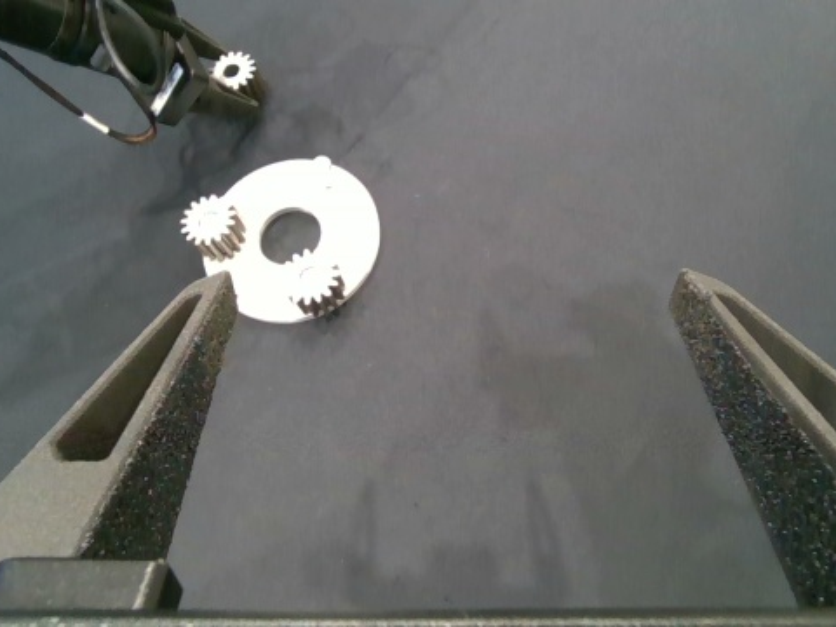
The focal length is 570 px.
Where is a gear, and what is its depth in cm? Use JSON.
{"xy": [213, 229], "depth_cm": 41.8}
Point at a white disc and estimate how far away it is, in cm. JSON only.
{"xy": [310, 185], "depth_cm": 44.4}
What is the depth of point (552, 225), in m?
0.42
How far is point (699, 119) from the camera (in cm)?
44.2
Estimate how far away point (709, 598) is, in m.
0.33
